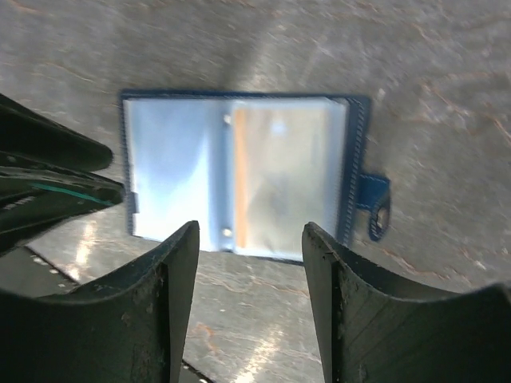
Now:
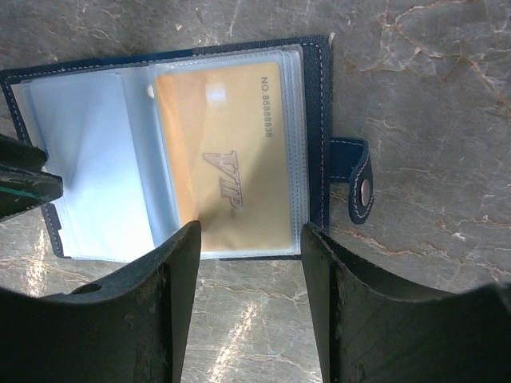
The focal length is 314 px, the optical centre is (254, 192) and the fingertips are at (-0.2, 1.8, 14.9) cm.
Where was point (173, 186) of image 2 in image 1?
[234, 194]
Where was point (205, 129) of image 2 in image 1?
[265, 154]
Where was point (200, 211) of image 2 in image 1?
[250, 216]
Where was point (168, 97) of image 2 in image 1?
[240, 126]
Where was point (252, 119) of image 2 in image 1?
[302, 151]
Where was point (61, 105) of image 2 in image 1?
[160, 120]
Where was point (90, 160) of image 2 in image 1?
[169, 165]
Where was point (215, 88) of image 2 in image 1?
[278, 124]
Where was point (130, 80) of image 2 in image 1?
[213, 109]
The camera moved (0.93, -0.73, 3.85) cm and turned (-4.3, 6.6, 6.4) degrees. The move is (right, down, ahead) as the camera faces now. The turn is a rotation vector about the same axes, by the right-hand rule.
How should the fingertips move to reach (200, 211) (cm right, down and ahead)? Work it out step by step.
In image 1: (250, 216)
Lens distortion: small
Corrected for the turn = (250, 216) rotated by (4.3, -6.6, -6.4) degrees = (215, 195)
Disparity in y = 195 - 211 = -16 px
Pixels from centre = 195 - 192 = 3 px
Depth = (focal length * move down - pixels from centre * move ahead) / disparity = (314 * (-0.73) - 3 * 3.85) / (-16) = (-229.22 - 11.55) / (-16) = -240.77 / (-16) = 15.0 cm
Right of the camera = (x - centre x) * depth / focal length = (200 - 254) * 15.0 / 314 = -2.6 cm
Down from the camera = (y - centre y) * depth / focal length = (211 - 192) * 15.0 / 314 = 0.9 cm
Offset = (right, down, depth) - fingertips = (-2.6, 0.9, 15.0) - (-0.2, 1.8, 14.9) = (-2.4, -0.9, 0.1) cm
Between the fingers? maybe
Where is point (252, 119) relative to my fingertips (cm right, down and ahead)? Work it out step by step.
In image 1: (302, 151)
Lens distortion: small
Corrected for the turn = (302, 151) rotated by (4.3, -6.6, -6.4) degrees = (260, 124)
Disparity in x = 260 - 252 = 8 px, too small to triangulate
Depth: about 13.6 cm
Right of the camera = (x - centre x) * depth / focal length = (252 - 254) * 13.6 / 314 = -0.1 cm
Down from the camera = (y - centre y) * depth / focal length = (119 - 192) * 13.6 / 314 = -3.2 cm
Offset = (right, down, depth) - fingertips = (-0.1, -3.2, 13.6) - (-0.2, 1.8, 14.9) = (0.1, -5.0, -1.3) cm
Between the fingers? no
